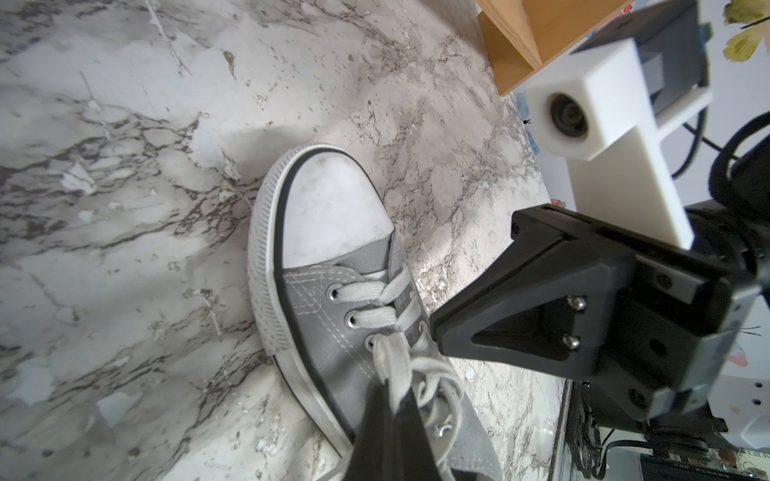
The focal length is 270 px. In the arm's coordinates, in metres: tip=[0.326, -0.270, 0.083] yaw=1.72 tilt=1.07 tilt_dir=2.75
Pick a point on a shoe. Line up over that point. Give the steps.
Shoe: at (341, 316)
Spot straight below the gripper: (325, 389)
Gap right in the picture ≈ 0.001 m
Gap up in the picture ≈ 0.030 m
Picture right, in the arm's axes = (cos(yaw), sin(yaw)) = (cos(1.72), sin(1.72)) = (-0.149, 0.989)
Picture up, in the arm's axes = (-sin(yaw), cos(yaw)) = (-0.989, -0.149)
Move = gap right · picture right + gap up · picture up = 0.001 · (-0.149, 0.989) + 0.030 · (-0.989, -0.149) = (-0.030, -0.003) m
Target = tip + move = (0.326, -0.270) + (-0.030, -0.003) = (0.296, -0.273) m
Length of the move = √((-0.030)² + (-0.003)²) = 0.030 m
Lined up already (within 0.02 m)? 0.030 ≥ 0.02, so no
